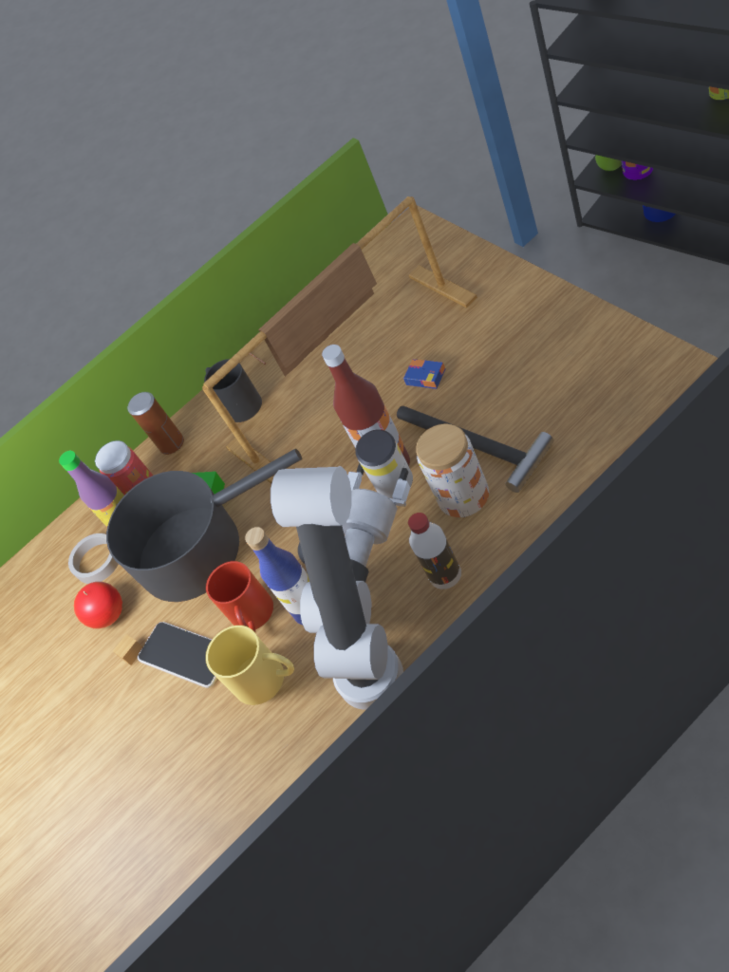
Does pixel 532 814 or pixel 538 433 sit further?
pixel 532 814

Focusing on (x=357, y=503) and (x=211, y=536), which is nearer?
(x=357, y=503)

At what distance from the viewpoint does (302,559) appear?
178.6 cm

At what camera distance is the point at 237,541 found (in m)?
1.89

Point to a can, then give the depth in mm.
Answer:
(382, 460), 1684 mm

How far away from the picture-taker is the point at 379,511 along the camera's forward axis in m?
1.68

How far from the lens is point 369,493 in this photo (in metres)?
1.69

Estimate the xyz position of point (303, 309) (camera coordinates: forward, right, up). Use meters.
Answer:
(1.861, -0.105, 0.303)

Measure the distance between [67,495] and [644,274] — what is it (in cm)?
170.4

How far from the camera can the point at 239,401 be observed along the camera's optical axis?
201.8 centimetres

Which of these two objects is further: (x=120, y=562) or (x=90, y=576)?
(x=90, y=576)

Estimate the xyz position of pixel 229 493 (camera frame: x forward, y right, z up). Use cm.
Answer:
(181.0, -22.6, -1.2)

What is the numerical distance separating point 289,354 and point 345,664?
0.60 metres

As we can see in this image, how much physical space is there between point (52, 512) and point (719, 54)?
184.4 centimetres

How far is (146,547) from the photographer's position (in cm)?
195.4

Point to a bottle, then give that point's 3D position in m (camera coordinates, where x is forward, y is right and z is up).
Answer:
(279, 571), at (1.636, -0.128, -0.130)

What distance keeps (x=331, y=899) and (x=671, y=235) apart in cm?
215.8

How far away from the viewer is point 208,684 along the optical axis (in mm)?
1741

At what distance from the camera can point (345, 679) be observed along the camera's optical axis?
1636mm
